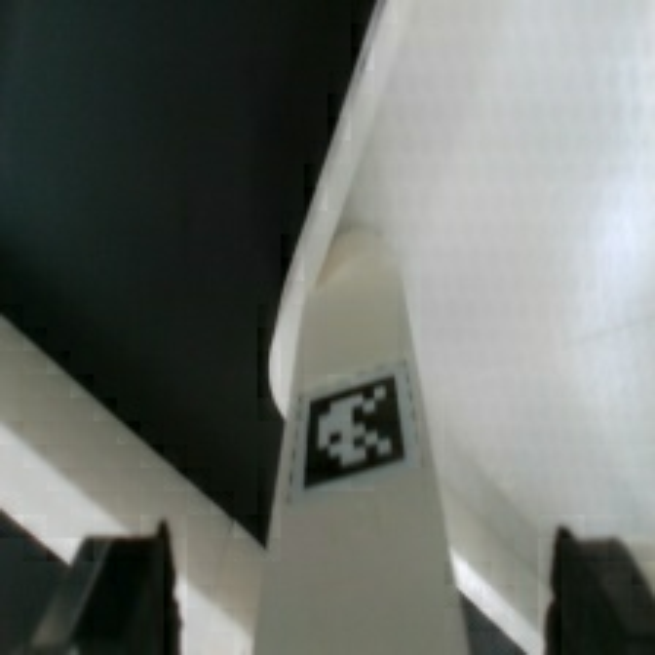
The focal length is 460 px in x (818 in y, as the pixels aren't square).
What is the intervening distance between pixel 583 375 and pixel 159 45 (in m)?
0.175

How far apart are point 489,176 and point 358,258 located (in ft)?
0.174

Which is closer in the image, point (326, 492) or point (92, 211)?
point (326, 492)

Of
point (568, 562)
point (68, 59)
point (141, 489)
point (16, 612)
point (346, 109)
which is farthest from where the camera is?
point (16, 612)

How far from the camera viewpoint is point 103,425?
0.194 m

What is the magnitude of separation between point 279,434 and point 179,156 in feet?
0.245

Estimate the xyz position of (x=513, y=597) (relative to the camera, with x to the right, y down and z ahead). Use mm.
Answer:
(70, 60, 178)

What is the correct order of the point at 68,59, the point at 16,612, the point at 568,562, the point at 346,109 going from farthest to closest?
the point at 16,612
the point at 68,59
the point at 346,109
the point at 568,562

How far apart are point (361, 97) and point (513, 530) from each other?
0.128 meters

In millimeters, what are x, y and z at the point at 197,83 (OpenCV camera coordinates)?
(-49, -49, 167)

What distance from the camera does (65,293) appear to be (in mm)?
187

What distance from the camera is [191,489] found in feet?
0.665

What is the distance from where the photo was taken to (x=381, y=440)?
9.2cm

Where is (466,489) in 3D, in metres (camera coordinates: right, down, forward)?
(0.057, 0.040, 0.196)

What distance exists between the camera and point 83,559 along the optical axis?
0.258 feet

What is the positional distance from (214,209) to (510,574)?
0.143 metres

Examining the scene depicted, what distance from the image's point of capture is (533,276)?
0.573 ft

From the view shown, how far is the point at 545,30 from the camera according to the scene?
0.156 m

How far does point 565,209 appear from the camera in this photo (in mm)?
169

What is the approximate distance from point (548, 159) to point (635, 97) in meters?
0.030

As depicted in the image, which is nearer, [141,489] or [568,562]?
[568,562]

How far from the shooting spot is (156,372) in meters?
0.193
